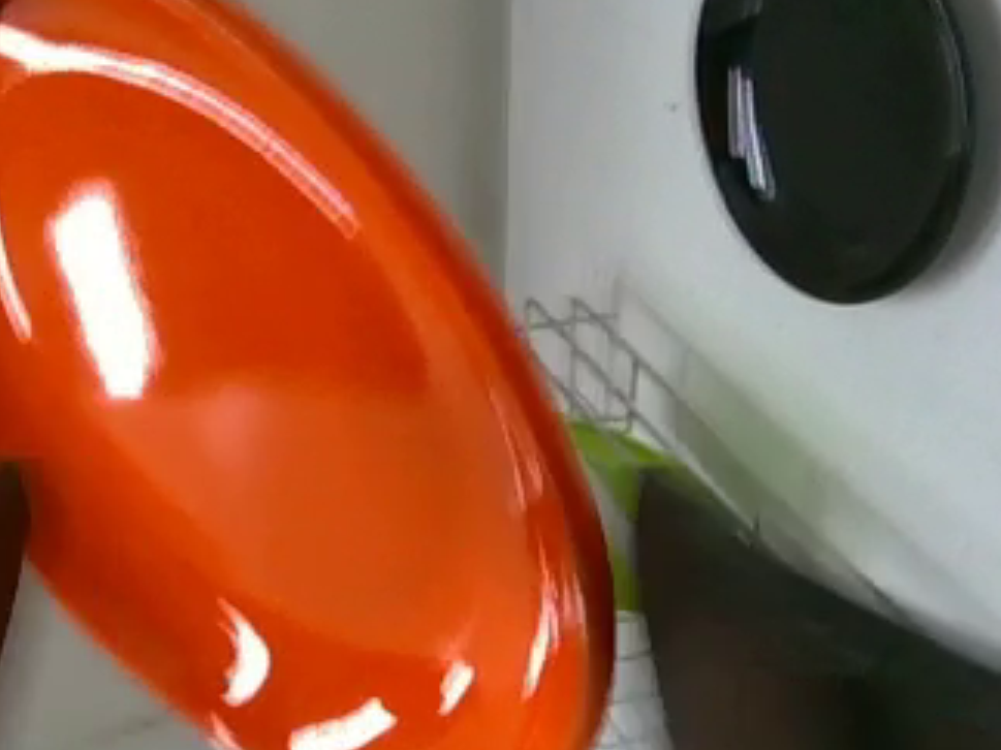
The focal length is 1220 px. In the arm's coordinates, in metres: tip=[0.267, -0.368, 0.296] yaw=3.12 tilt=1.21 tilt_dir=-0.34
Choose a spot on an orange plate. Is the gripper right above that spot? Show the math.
Orange plate: at (147, 274)
Going straight down, the gripper lands at: (453, 453)
Offset right in the picture ≈ -0.055 m
Offset up in the picture ≈ 0.003 m
Picture right, in the arm's axes = (cos(yaw), sin(yaw)) = (cos(3.12), sin(3.12)) = (-1.000, 0.022)
Picture up, in the arm's axes = (-sin(yaw), cos(yaw)) = (-0.022, -1.000)
Move = offset right × picture right + offset up × picture up = -0.055 × (-1.000, 0.022) + 0.003 × (-0.022, -1.000) = (0.055, -0.004) m
New position = tip + move = (0.267, -0.368) + (0.055, -0.004) = (0.322, -0.372) m
Length of the move = √(0.055² + (-0.004)²) = 0.055 m
Lined up (within 0.02 m)? 0.055 ≥ 0.02, so no
